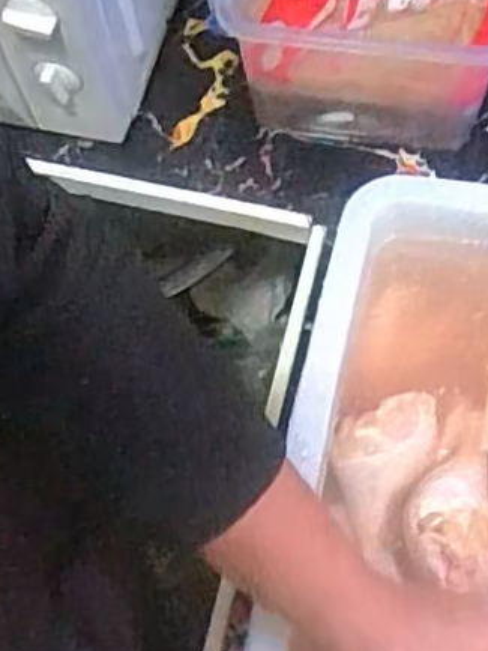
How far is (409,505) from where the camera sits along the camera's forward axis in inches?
21.69

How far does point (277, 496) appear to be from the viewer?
434 millimetres

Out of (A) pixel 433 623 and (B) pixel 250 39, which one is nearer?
(A) pixel 433 623

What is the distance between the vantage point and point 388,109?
734 mm

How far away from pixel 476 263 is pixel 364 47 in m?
0.181

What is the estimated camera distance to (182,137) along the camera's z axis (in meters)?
0.794

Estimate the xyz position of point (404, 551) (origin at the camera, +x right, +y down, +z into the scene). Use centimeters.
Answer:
(9.3, 13.0, 54.8)

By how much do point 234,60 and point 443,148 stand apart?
0.658 ft

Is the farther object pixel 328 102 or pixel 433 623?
pixel 328 102

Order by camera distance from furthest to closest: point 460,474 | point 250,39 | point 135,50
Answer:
point 135,50, point 250,39, point 460,474

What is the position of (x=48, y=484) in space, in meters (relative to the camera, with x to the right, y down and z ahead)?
(-0.084, 0.069, 0.419)

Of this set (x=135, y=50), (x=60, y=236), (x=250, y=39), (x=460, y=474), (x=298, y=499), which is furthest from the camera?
(x=135, y=50)

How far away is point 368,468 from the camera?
1.872ft

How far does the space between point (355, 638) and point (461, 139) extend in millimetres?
458

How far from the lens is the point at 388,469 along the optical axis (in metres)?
0.567

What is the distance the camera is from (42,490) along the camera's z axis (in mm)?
417

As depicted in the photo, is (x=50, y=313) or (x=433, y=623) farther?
(x=433, y=623)

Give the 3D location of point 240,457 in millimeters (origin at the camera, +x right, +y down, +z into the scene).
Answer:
(-1, 63, 455)

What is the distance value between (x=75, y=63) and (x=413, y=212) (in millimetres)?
282

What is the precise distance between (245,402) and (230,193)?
0.349 metres

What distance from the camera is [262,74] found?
723mm

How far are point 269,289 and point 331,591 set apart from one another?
2.469 ft

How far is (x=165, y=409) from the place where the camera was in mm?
439
